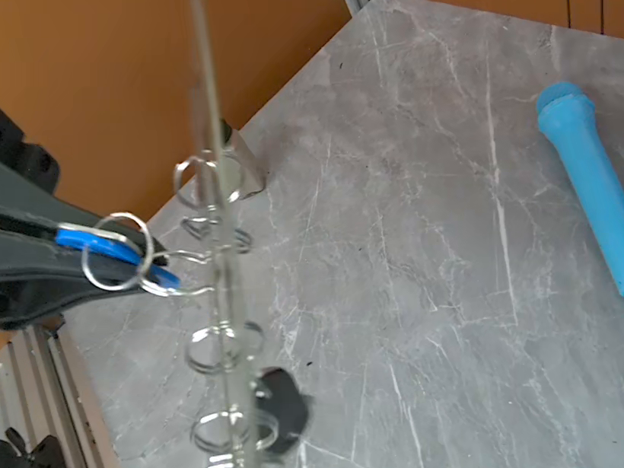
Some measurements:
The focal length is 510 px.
In this photo, of the spot at pixel (609, 278) and the spot at pixel (36, 297), the one closer to the camera is the spot at pixel (36, 297).
The camera is separated from the spot at pixel (460, 68) by 67.6 cm.
Along the camera's viewing axis, the spot at pixel (125, 135) is 72.3 cm out.
